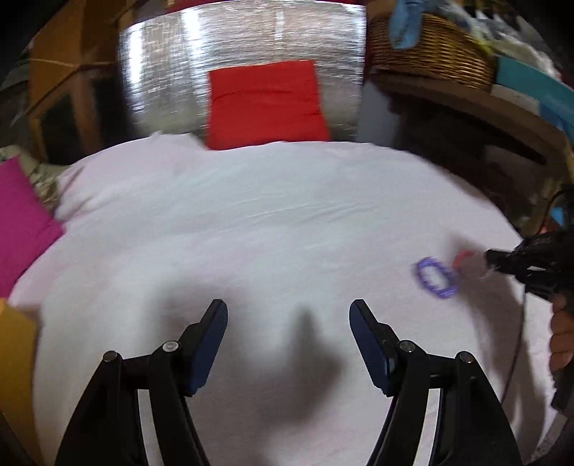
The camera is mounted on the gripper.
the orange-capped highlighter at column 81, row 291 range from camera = Not in the image.
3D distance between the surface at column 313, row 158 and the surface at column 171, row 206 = 301 mm.
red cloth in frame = Yes.
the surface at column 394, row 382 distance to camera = 61 mm.
